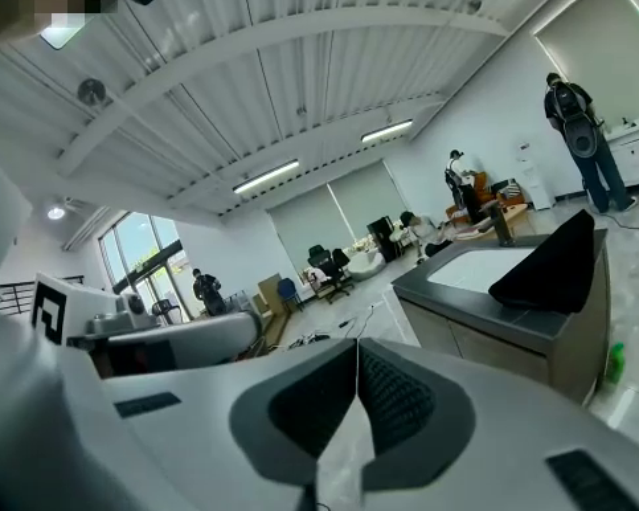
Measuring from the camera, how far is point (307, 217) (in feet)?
15.95

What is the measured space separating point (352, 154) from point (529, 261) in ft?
16.50

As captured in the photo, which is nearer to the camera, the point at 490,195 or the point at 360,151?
the point at 490,195

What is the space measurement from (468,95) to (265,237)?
5.41 meters

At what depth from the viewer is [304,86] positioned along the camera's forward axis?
193.8cm

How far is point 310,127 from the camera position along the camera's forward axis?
288.1 centimetres

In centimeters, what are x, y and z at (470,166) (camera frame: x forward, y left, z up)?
(325.0, -318.4, 192.5)

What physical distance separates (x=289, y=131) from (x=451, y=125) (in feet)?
11.21

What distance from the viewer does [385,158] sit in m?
4.60

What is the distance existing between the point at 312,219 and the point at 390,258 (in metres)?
2.14

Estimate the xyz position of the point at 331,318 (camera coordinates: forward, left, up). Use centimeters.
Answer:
(319.0, -17.5, -102.3)

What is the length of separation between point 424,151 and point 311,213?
3.39 m

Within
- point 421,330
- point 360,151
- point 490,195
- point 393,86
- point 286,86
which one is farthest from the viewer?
point 360,151

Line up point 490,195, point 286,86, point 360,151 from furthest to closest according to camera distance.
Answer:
1. point 360,151
2. point 490,195
3. point 286,86

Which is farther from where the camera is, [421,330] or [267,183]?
[267,183]

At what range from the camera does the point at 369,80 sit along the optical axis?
212.5cm

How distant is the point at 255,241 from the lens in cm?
488.9

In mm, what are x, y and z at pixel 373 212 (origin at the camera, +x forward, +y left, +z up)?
(4780, -1345, 1084)

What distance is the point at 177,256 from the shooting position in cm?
490.7

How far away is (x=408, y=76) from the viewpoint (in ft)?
7.17

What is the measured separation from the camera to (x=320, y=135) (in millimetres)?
3068

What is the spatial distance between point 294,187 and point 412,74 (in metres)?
3.47

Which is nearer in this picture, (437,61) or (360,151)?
(437,61)
